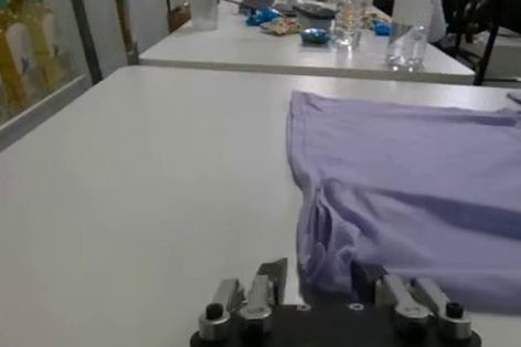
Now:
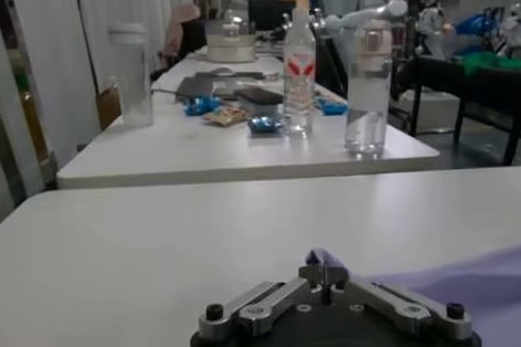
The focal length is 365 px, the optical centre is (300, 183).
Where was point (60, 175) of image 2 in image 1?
[141, 57]
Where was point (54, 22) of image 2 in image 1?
out of view
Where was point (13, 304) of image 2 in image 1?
[115, 125]
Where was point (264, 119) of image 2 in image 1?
[314, 31]
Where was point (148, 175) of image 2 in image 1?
[210, 64]
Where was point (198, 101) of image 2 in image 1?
[258, 12]
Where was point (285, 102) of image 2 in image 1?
[336, 16]
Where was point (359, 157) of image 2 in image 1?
[395, 69]
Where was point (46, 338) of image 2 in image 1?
[137, 143]
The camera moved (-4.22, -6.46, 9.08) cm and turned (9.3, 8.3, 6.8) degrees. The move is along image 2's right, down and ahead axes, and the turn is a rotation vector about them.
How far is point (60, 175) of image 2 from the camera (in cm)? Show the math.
Match in image 1: (141, 57)
Lens distortion: small
With the camera's turn undone = (141, 57) rotated by (-9.3, -8.3, -6.8) degrees = (70, 136)
Shift in y = 136 - 175 = -39 px
Pixels from centre = 136 - 183 = -47 px
Depth = (focal length × move down - pixels from centre × move ahead) / shift = (365 × (-6.46) - (-47) × 9.08) / (-39) = (-2357.9 - (-426.76)) / (-39) = -1931.14 / (-39) = 49.5 cm
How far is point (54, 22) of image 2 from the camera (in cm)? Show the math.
Match in image 1: out of view, so can't triangulate
Depth ≈ 201.8 cm
